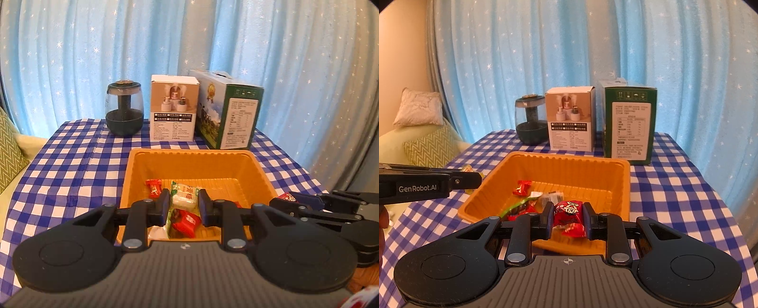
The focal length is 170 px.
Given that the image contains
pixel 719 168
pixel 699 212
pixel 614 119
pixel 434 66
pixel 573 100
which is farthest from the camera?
pixel 434 66

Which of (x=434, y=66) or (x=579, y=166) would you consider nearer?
(x=579, y=166)

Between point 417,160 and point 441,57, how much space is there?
816 millimetres

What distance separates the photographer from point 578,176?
0.375 meters

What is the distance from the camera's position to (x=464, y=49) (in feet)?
2.880

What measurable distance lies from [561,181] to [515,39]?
2.592 ft

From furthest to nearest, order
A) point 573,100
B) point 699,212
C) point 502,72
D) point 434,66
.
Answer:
point 434,66 → point 502,72 → point 573,100 → point 699,212

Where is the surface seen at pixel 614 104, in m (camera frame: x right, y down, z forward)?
(0.106, -0.135, 0.378)

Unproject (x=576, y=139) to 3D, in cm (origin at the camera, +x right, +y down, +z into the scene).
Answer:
(2.5, -7.4, 52.9)

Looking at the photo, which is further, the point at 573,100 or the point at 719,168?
the point at 719,168

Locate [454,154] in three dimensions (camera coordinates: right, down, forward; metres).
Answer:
(-0.824, -0.071, 1.098)

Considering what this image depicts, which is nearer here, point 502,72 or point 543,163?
point 543,163

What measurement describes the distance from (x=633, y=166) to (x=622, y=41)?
52.5cm

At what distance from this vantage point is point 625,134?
0.410 meters

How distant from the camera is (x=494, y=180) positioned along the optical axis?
340mm

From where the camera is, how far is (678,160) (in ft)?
1.470

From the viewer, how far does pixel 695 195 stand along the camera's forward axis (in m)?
0.316

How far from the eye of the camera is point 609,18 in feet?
1.533

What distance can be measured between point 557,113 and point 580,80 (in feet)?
1.227

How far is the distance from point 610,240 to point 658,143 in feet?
1.903

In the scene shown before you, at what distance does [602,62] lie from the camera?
1.862 ft

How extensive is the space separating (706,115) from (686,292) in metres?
0.770

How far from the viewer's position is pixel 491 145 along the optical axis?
639mm
